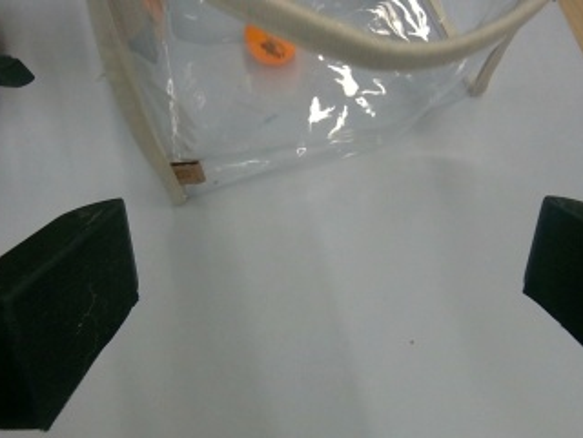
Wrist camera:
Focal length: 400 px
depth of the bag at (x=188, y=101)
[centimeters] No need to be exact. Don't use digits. thirty-one centimetres
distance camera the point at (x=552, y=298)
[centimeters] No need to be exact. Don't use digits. eight centimetres
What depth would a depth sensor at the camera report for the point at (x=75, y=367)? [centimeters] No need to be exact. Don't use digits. seven centimetres
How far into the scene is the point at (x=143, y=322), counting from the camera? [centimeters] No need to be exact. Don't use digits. twenty-eight centimetres
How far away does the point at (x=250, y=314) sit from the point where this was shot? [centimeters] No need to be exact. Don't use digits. twenty-eight centimetres
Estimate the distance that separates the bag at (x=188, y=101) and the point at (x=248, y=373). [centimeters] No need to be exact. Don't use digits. twenty-one centimetres
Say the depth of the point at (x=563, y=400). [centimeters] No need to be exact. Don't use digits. twenty-six centimetres
